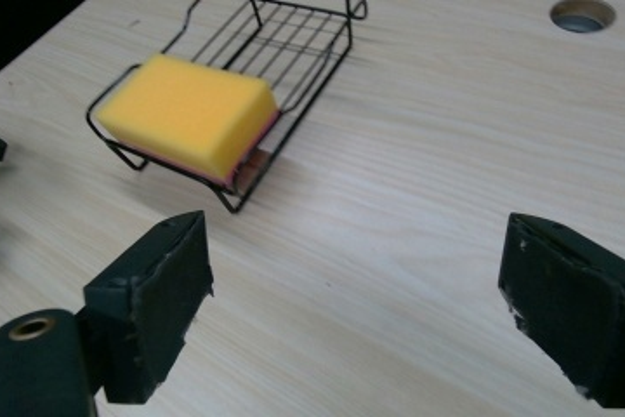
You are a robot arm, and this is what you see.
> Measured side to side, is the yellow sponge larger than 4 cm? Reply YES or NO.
YES
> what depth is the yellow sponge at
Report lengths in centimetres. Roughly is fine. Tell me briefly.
Its depth is about 25 cm.
